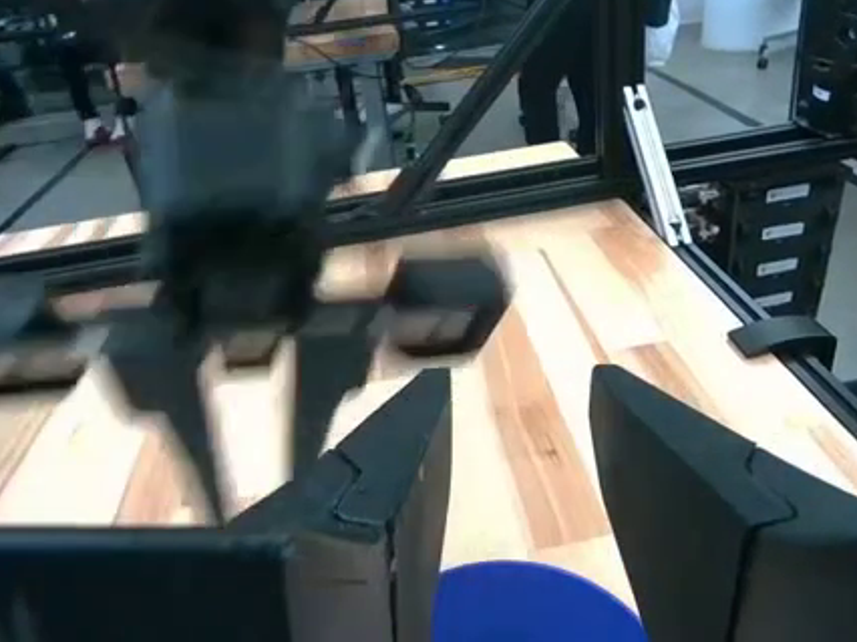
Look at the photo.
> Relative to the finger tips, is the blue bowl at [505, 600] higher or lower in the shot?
lower
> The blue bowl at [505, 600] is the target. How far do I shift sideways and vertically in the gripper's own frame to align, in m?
right 0.005; down 0.148
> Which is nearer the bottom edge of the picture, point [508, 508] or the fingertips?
point [508, 508]
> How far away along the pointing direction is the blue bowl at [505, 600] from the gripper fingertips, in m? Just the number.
0.102
